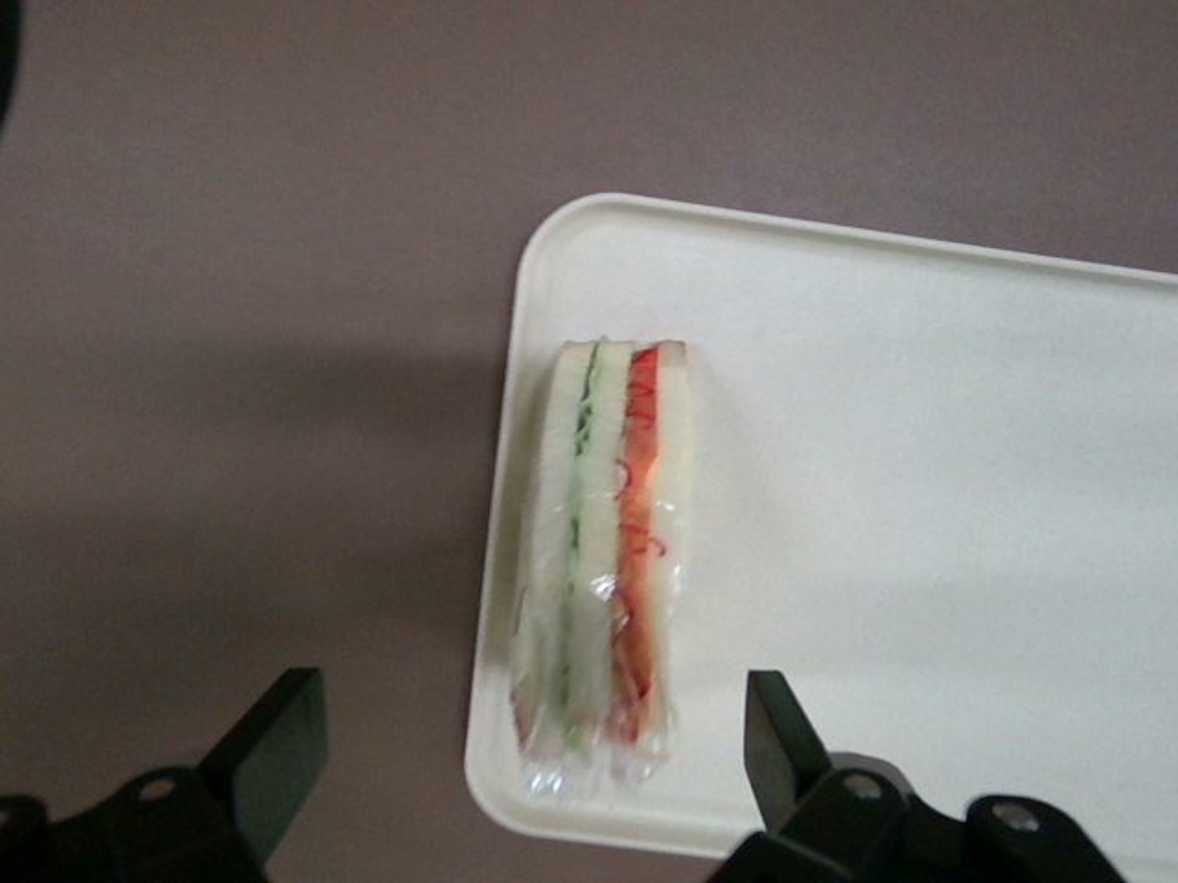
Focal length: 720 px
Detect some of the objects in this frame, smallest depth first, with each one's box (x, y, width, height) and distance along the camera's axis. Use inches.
1. wrapped sandwich: [512, 340, 178, 453]; 8.4 in
2. white tray: [466, 195, 712, 686]; 11.1 in

